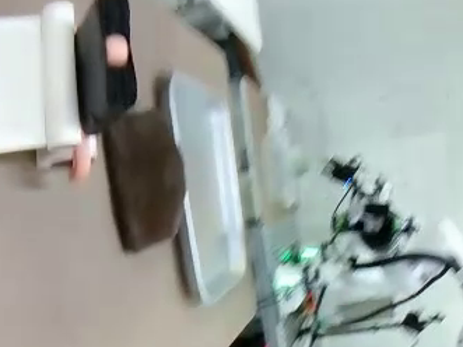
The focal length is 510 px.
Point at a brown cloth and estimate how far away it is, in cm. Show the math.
Location: (144, 164)
Edge pixels: (136, 114), (156, 242)
Apparent span = √((156 − 136)² + (242 − 114)²) = 130 px
True span ≈ 16.7 cm
Depth = focal length × true span / apparent span = 510 × 16.7 / 130 = 65.5 cm
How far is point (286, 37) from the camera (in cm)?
409.8
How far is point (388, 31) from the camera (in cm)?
386.9
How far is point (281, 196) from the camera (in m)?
2.60
